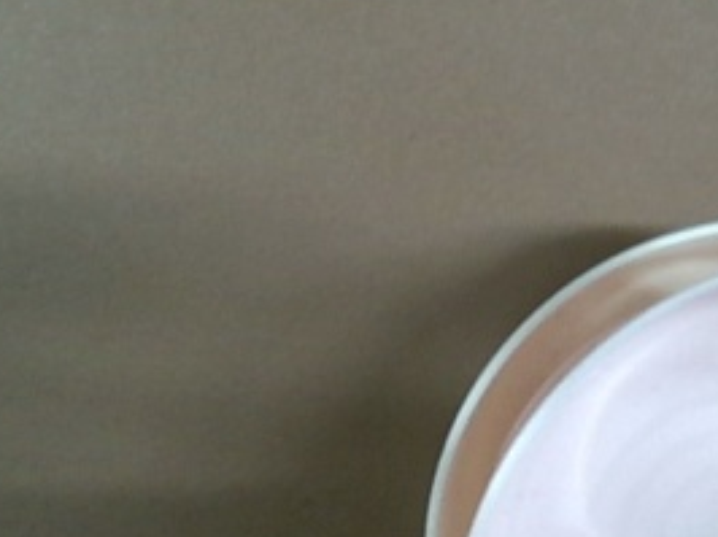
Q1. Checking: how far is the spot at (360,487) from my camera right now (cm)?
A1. ~22.0 cm

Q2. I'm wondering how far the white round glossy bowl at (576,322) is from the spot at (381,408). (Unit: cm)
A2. ~4.7 cm

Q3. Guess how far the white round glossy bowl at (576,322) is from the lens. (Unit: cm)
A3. ~19.3 cm

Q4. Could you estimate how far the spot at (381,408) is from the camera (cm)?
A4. ~21.7 cm

